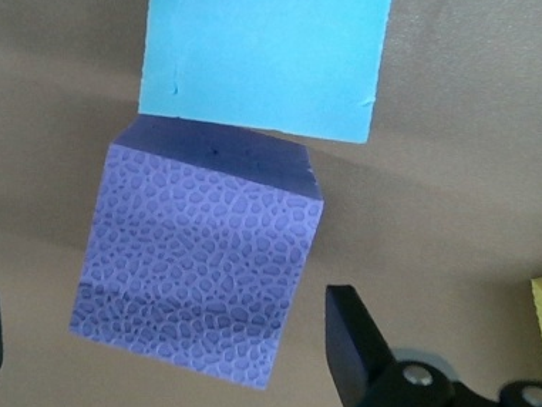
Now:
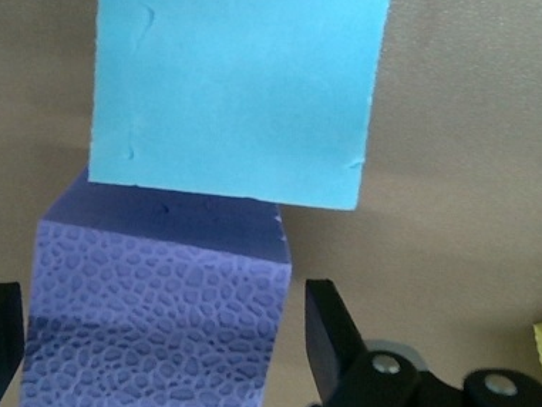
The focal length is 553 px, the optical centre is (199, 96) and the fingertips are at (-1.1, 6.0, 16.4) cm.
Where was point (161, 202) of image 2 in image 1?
[211, 146]
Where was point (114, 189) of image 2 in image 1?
[164, 123]
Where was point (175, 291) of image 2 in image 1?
[222, 216]
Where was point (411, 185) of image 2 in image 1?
[420, 144]
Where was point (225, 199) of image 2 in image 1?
[259, 139]
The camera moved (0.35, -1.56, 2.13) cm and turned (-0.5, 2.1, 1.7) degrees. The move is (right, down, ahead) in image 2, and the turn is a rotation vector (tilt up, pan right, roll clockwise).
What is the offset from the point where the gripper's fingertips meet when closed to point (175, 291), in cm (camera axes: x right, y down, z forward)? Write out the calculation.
In image 1: (222, 216)
Lens distortion: small
Without the rotation = (222, 216) rotated by (0.5, -2.1, -1.7) degrees = (205, 210)
Disparity in y = 210 − 291 = -81 px
Pixels from centre = 210 − 96 = 114 px
Depth = (focal length × move down − pixels from centre × move ahead) / disparity = (553 × (-1.56) − 114 × 2.13) / (-81) = (-862.68 − 242.82) / (-81) = -1105.5 / (-81) = 13.6 cm
Right of the camera = (x − centre x) × depth / focal length = (175 − 199) × 13.6 / 553 = -0.6 cm
Down from the camera = (y − centre y) × depth / focal length = (291 − 96) × 13.6 / 553 = 4.8 cm
From the fingertips = (right, down, depth) − fingertips = (-0.6, 4.8, 13.6) − (-1.1, 6.0, 16.4) = (0.5, -1.2, -2.8) cm
If I closed now, would that point be between the fingertips? maybe
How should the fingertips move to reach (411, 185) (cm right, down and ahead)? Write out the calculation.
In image 1: (420, 144)
Lens distortion: small
Without the rotation = (420, 144) rotated by (0.5, -2.1, -1.7) degrees = (398, 132)
Disparity in y = 132 − 185 = -53 px
Pixels from centre = 132 − 96 = 36 px
Depth = (focal length × move down − pixels from centre × move ahead) / disparity = (553 × (-1.56) − 36 × 2.13) / (-53) = (-862.68 − 76.68) / (-53) = -939.36 / (-53) = 17.7 cm
Right of the camera = (x − centre x) × depth / focal length = (411 − 199) × 17.7 / 553 = 6.8 cm
Down from the camera = (y − centre y) × depth / focal length = (185 − 96) × 17.7 / 553 = 2.8 cm
From the fingertips = (right, down, depth) − fingertips = (6.8, 2.8, 17.7) − (-1.1, 6.0, 16.4) = (7.9, -3.2, 1.3) cm
If I closed now, would that point be between the fingertips? no
